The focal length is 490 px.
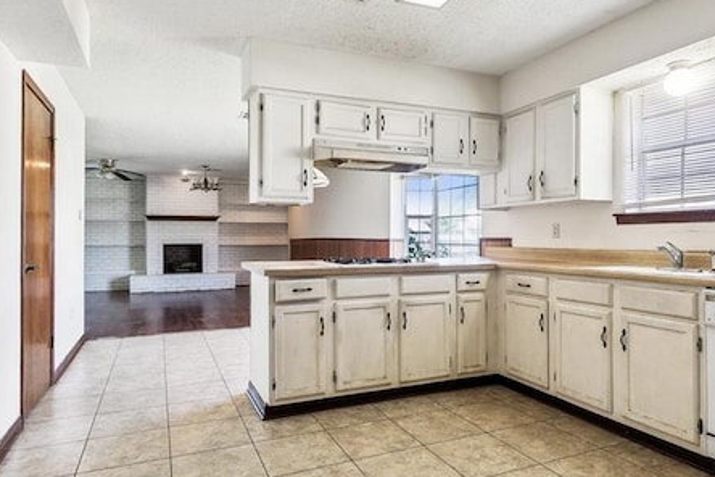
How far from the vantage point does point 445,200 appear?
598cm

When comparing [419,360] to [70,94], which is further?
[70,94]

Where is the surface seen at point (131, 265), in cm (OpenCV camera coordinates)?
(-489, 57, 1062)

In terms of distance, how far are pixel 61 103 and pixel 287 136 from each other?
229 centimetres

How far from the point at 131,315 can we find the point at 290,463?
18.3 ft

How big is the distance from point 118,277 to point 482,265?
30.0 ft

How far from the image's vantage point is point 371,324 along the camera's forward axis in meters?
3.30

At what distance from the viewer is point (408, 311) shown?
134 inches

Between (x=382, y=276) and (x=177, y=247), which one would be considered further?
(x=177, y=247)

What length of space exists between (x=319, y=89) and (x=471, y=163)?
1.40 m

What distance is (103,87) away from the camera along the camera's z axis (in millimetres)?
4595

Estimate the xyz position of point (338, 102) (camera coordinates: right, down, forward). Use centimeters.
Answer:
(-14, -103, 364)

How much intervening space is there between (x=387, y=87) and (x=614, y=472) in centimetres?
292

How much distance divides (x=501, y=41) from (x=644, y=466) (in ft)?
9.18

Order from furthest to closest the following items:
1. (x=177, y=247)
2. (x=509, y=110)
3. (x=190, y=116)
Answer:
1. (x=177, y=247)
2. (x=190, y=116)
3. (x=509, y=110)

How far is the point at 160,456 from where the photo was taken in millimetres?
2571

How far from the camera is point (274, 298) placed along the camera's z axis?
3.05 metres

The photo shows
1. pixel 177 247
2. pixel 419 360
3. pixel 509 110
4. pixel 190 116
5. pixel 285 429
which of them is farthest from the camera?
pixel 177 247

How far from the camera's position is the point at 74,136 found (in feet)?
16.3

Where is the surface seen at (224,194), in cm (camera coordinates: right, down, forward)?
(-307, -103, 1129)

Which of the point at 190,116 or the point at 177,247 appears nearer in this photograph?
the point at 190,116

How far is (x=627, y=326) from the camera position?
267 cm

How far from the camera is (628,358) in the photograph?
2.67 meters
